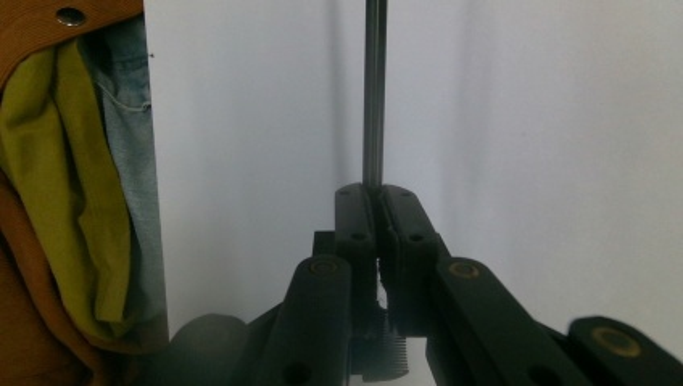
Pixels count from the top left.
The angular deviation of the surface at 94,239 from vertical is 64°.
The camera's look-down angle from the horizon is 83°.
